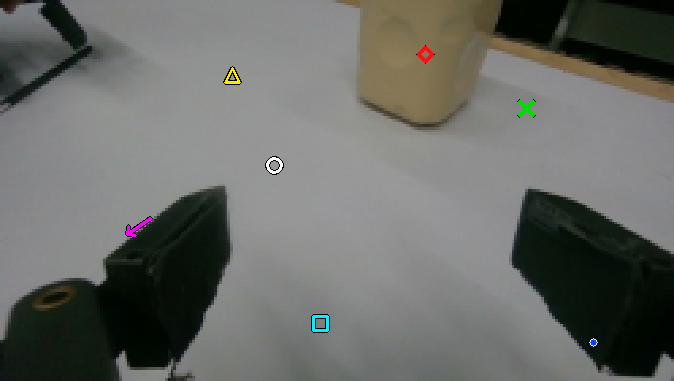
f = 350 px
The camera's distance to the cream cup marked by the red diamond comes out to 22.9 centimetres.
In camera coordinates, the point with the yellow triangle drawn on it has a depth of 33.3 centimetres.
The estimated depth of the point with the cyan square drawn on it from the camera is 16.1 centimetres.
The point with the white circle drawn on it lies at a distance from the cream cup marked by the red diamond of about 12.6 centimetres.
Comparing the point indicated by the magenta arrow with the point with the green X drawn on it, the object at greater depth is the point with the green X drawn on it.
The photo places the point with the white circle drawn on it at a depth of 23.9 centimetres.
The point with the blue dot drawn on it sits 7.0 centimetres from the camera.
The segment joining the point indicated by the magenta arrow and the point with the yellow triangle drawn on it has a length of 19.4 centimetres.
